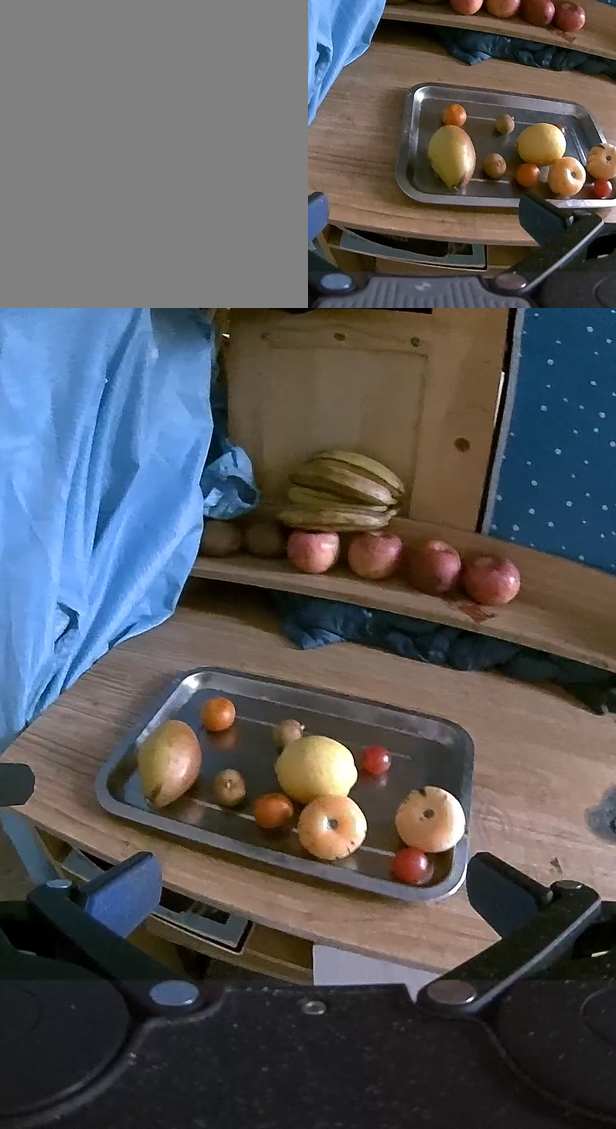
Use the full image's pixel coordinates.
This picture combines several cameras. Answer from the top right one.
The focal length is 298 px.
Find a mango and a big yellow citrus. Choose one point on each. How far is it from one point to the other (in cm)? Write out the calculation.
Mango: pixel (452, 158), depth ≈ 30.4 cm
Big yellow citrus: pixel (541, 144), depth ≈ 33.2 cm
Offset across the image ≈ 11.0 cm
Depth offset = 33.2 − 30.4 = 2.8 cm
Total distance = √(offset across the image² + depth offset²) = √(11.0² + 2.8²) = 11.4 cm
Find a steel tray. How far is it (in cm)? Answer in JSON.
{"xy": [421, 94], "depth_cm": 42.1}
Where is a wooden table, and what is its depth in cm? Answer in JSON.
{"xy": [357, 134], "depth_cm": 36.8}
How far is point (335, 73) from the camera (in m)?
0.403
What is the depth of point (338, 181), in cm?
31.7
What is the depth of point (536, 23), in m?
0.510
